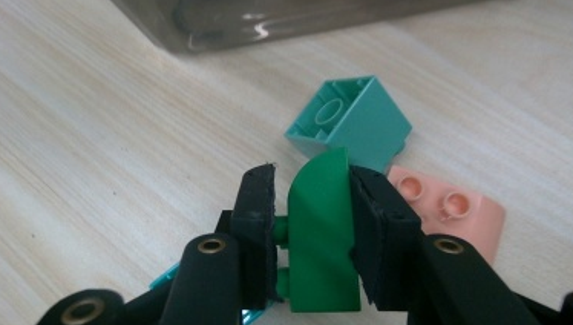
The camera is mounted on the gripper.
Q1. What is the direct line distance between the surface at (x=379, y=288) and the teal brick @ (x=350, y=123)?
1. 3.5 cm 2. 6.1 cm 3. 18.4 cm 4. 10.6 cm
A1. 2

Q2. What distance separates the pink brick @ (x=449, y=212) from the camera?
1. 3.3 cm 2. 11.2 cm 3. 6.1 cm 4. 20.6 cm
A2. 2

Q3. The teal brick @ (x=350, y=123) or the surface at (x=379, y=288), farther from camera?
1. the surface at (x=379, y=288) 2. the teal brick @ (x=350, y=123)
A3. 2

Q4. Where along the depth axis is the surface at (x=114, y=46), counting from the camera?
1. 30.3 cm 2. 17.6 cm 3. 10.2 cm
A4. 2

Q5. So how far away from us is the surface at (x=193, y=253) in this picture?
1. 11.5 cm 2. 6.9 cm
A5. 2

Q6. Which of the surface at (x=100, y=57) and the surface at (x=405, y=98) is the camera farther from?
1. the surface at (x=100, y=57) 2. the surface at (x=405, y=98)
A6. 1

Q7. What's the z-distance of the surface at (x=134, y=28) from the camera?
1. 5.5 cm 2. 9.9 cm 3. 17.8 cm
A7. 3

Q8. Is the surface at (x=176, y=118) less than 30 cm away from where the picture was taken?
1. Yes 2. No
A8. 1

